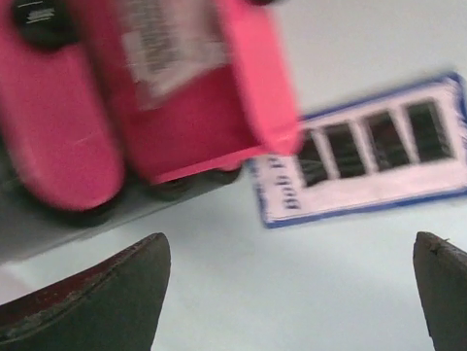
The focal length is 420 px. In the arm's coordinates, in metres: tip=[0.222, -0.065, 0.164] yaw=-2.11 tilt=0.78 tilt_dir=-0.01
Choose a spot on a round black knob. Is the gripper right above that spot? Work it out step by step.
Round black knob: pixel (43, 21)
Where the gripper would land: (396, 169)
Gap right in the image ≈ -0.127 m
Gap up in the image ≈ 0.085 m
Image right, in the arm's axes = (cos(yaw), sin(yaw)) = (cos(-2.11), sin(-2.11)) = (-0.513, -0.858)
Image up, in the arm's axes = (-sin(yaw), cos(yaw)) = (0.858, -0.513)
Move = gap right · image right + gap up · image up = -0.127 · (-0.513, -0.858) + 0.085 · (0.858, -0.513) = (0.138, 0.065) m
Goal = tip + move = (0.222, -0.065) + (0.138, 0.065) = (0.360, 0.000) m
Length of the move = √(0.138² + 0.065²) = 0.153 m
Lined up (within 0.02 m)? 0.153 ≥ 0.02, so no
